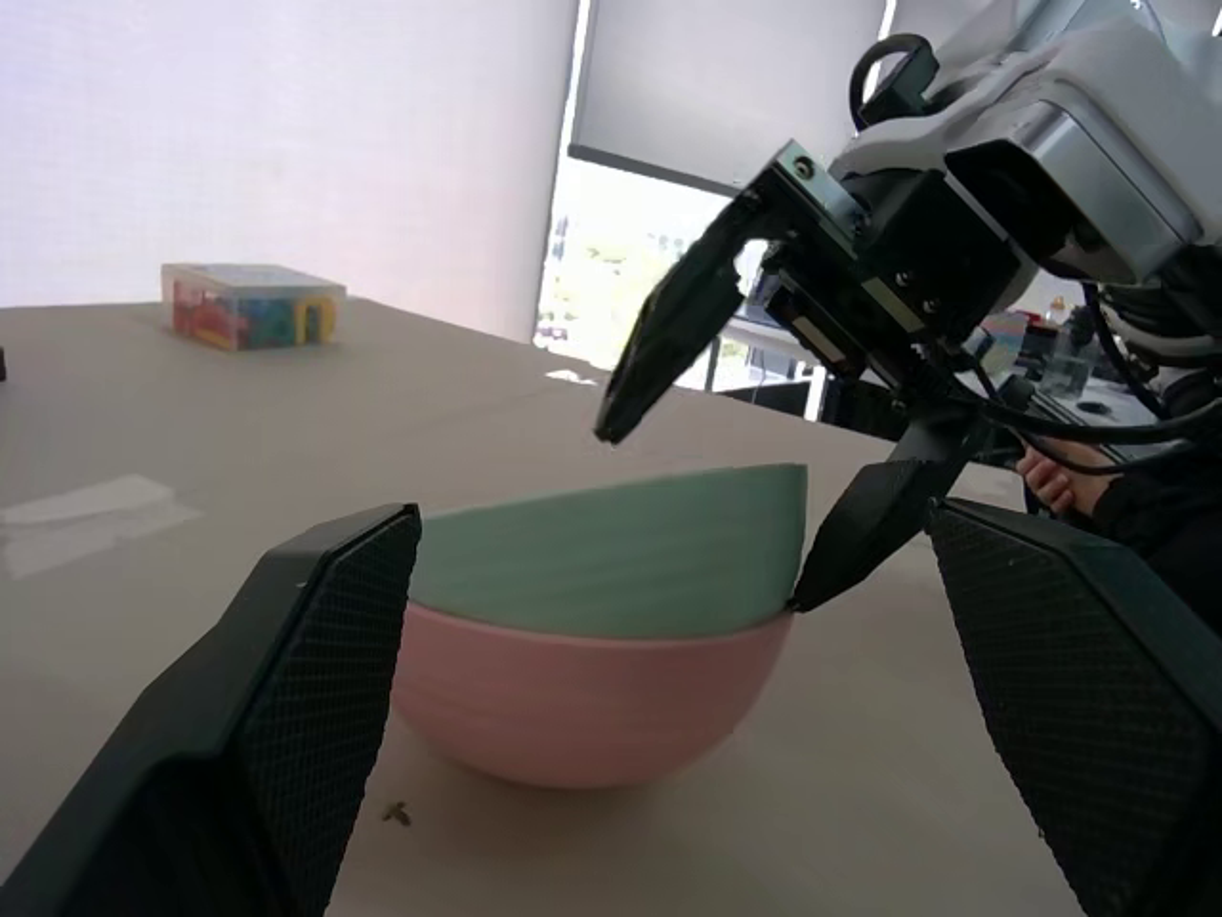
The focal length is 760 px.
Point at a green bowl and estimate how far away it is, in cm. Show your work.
Position in the image: (690, 554)
Opposite edges: (602, 490), (621, 636)
Apparent size = sqrt((621 - 602)**2 + (636 - 490)**2) = 147 px
Real size ~ 3.4 cm
Depth = focal length * real size / apparent size = 760 * 3.4 / 147 = 17.6 cm
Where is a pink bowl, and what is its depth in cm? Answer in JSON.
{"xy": [527, 707], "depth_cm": 17.3}
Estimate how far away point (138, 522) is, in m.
0.327
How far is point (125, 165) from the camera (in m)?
0.812
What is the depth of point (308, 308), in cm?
64.7
